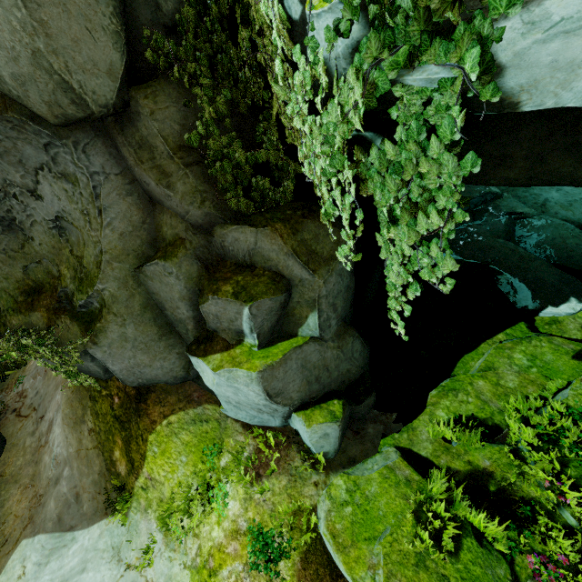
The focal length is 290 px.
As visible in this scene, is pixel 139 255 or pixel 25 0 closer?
pixel 25 0

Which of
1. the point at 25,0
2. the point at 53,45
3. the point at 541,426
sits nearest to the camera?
the point at 25,0

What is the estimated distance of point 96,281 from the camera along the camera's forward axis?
6047 millimetres

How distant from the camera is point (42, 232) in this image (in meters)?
6.35

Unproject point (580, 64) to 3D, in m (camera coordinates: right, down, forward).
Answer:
(1.82, -1.43, 1.83)

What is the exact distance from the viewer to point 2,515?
7918 millimetres

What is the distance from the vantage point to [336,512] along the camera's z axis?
529 centimetres

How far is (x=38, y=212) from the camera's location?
614 cm

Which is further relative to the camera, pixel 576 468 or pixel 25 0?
pixel 576 468

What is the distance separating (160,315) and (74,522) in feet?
19.6

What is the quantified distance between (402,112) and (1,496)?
1315 cm

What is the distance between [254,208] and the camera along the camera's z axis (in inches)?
221

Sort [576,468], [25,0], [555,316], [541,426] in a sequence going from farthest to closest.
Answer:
[555,316] > [541,426] > [576,468] > [25,0]

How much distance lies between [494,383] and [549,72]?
7041 mm

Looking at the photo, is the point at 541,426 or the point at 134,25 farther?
the point at 541,426

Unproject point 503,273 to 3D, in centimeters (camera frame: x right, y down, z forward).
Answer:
(720, -60, 987)

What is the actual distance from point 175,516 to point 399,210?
7683 mm

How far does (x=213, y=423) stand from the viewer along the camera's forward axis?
6910 mm

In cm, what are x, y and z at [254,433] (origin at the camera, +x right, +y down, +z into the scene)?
(-84, 325, 664)

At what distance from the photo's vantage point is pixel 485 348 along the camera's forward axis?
8062 millimetres

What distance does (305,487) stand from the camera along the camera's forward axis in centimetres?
598

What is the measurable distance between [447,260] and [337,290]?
117 inches

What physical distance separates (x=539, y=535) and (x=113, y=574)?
8.65 m
